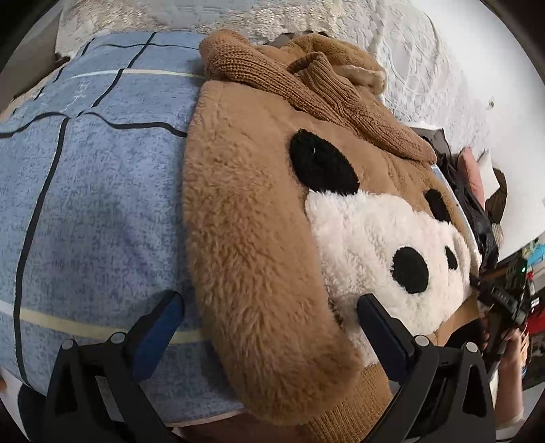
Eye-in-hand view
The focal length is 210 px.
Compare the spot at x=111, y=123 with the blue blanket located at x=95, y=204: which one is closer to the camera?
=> The blue blanket located at x=95, y=204 is in front.
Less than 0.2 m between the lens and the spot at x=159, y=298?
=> Yep.
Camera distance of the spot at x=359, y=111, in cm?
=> The camera is 24 cm from the spot at x=359, y=111.
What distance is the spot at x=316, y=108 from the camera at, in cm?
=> The depth is 23 cm.
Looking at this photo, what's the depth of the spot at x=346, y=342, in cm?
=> Somewhere near 9 cm.
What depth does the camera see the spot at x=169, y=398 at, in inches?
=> I'd estimate 3 in.
